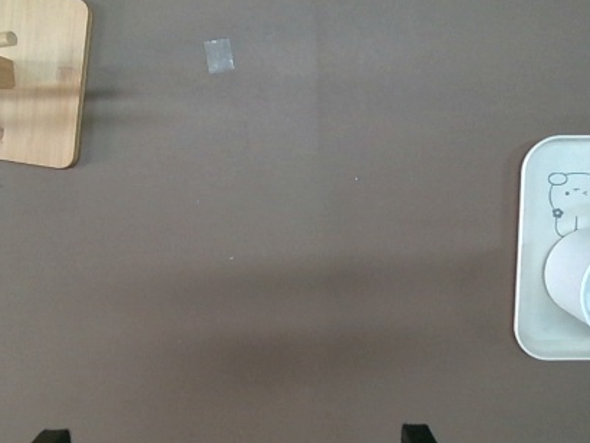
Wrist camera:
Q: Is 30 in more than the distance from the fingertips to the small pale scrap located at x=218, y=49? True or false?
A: true
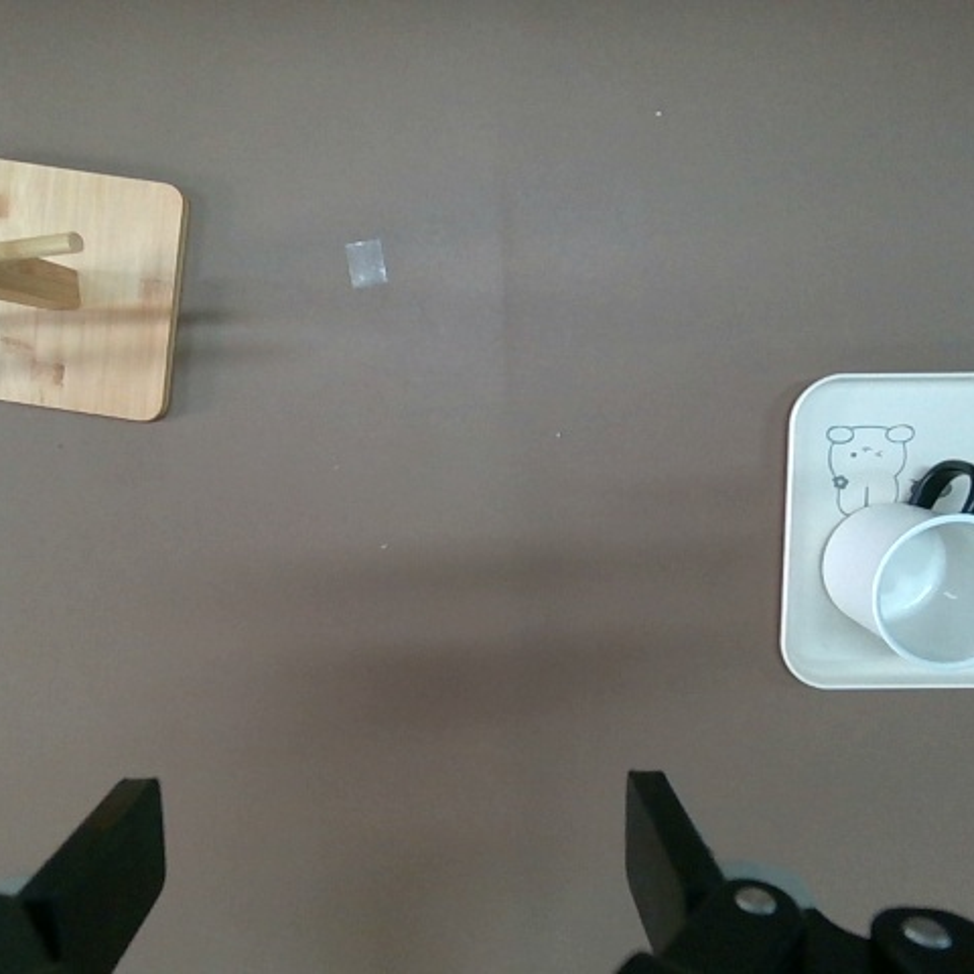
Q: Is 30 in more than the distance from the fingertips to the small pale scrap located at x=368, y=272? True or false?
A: true
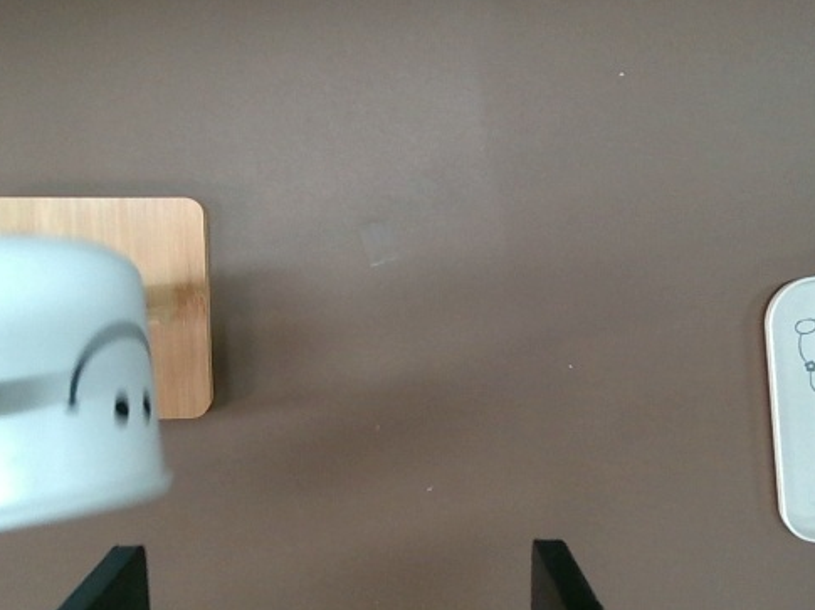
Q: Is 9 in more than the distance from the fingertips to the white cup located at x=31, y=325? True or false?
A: true
